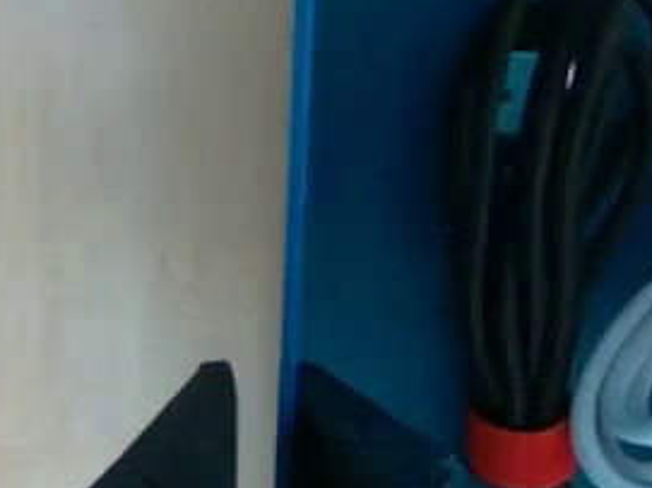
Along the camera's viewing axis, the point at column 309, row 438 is 9 centimeters out.
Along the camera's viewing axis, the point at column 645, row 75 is 14 centimeters out.
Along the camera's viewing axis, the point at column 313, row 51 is 14 centimeters out.
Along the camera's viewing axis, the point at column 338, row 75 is 14 centimeters out.
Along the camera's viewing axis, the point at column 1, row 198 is 15 centimeters out.
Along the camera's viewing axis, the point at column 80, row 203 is 15 centimeters out.
